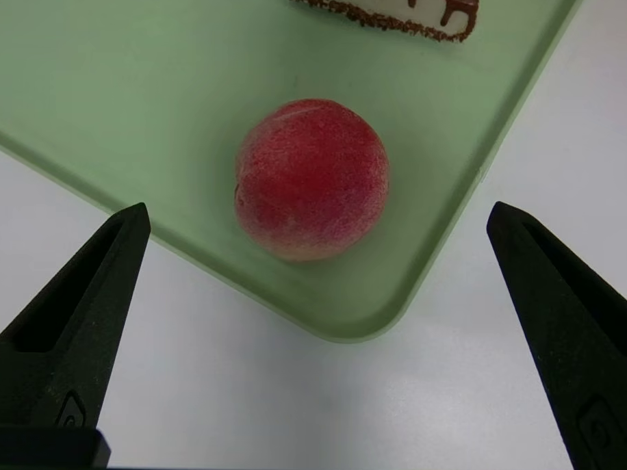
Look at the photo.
**So how far away from us is the peach seen at (313, 178) in this picture? [m] Leave out the unit.**
0.171

**i need the depth for pixel (240, 334)
[m] Leave out the unit.**
0.246

**What depth does the camera see pixel (166, 429) at? [m] Leave out the unit.**
0.249

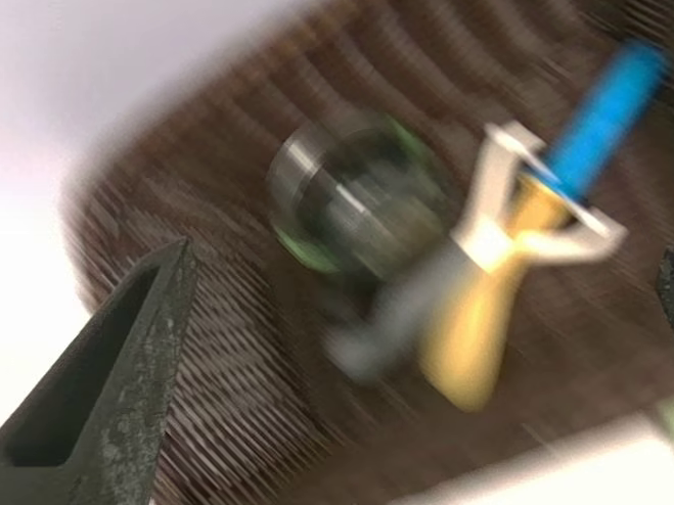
**So how far away from us is the peeler seen at (508, 224) in this picture? [m] Leave out the unit.**
0.303

**i need the depth for pixel (346, 499)
[m] Leave out the unit.**
0.233

**What depth does the camera see pixel (610, 448) at? [m] Leave out the unit.**
0.285

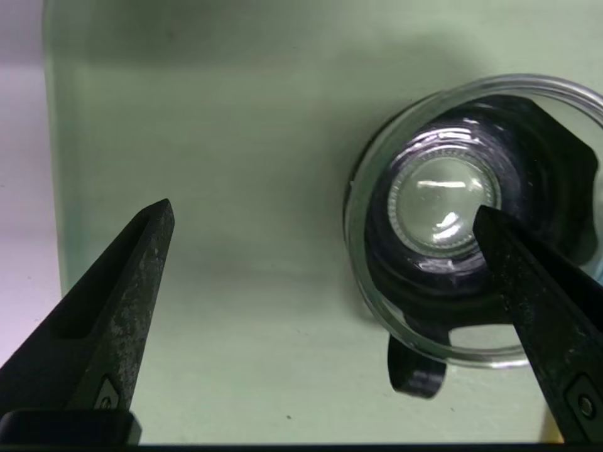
**So how far away from us is pixel (519, 259) in this picture? [m] Leave out the unit.**
0.098

**i need the depth for pixel (343, 213)
[m] Leave out the unit.**
0.155

**What depth does the camera see pixel (362, 47) at? [m] Leave out the unit.**
0.142

